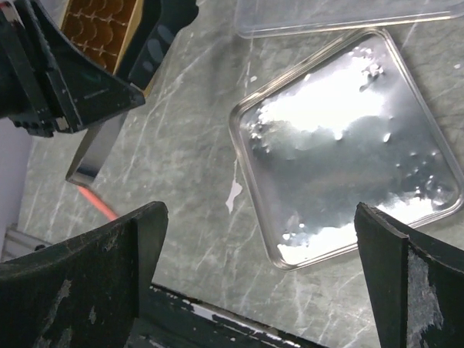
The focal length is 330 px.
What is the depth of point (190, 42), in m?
0.44
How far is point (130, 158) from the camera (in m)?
0.47
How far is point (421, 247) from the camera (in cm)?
9.0
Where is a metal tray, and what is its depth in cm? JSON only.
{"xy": [340, 144], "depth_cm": 31.1}
